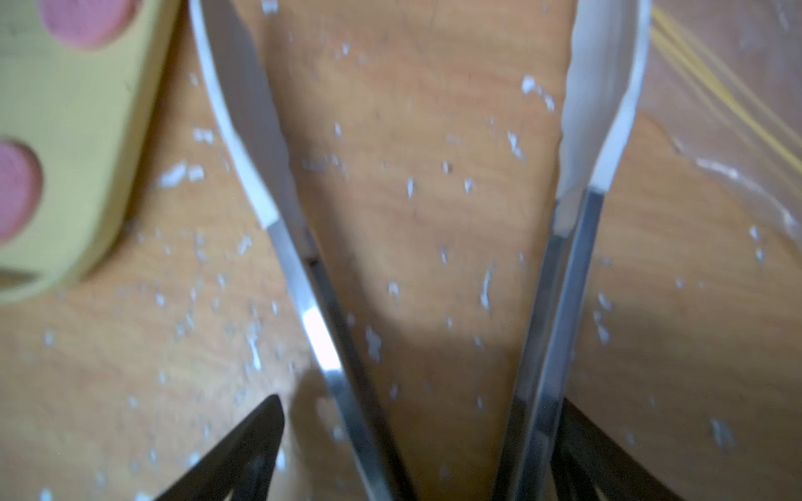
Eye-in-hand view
which direction should the robot hand go, and how much, to face the limp bag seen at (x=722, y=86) straight on
=> right 12.0 centimetres, up 9.2 centimetres
Along the approach axis only, how far from the fingertips to the limp bag?
=> approximately 6.1 centimetres
